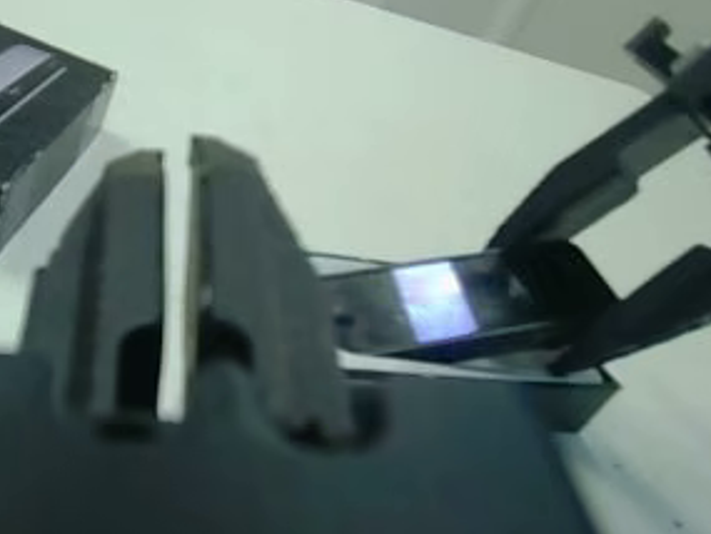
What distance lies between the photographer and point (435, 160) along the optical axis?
0.324 meters

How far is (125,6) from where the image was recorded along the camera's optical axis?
32.9 cm

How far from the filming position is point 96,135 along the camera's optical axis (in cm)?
20.9

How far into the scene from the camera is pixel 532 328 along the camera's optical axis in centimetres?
19.6

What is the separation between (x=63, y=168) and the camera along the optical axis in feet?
0.588

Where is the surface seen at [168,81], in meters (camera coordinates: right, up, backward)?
(-0.070, 0.072, -0.273)

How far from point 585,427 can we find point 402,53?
30.9cm

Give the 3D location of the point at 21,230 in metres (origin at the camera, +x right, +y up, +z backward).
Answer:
(-0.075, 0.008, -0.155)

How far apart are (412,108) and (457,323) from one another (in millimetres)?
208

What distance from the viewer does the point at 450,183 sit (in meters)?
0.310

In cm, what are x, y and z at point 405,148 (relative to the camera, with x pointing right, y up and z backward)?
(2.0, 5.0, -32.3)

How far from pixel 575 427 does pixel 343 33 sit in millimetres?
315

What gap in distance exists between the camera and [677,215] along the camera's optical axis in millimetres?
417

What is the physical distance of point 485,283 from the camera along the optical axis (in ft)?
0.659

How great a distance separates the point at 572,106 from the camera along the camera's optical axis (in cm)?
52.6
